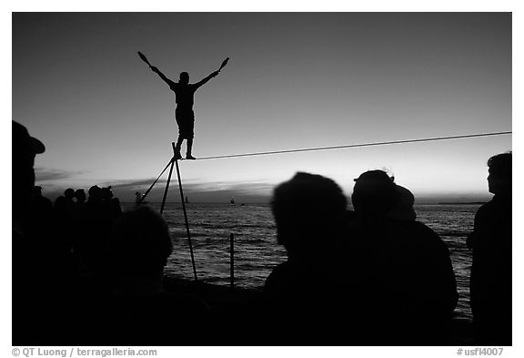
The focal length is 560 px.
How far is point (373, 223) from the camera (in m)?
2.47
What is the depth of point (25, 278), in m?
2.14
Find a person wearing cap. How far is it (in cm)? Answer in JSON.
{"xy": [400, 263], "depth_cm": 239.7}
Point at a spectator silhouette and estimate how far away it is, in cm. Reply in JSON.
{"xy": [32, 256], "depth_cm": 215.6}
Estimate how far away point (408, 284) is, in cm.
238.1
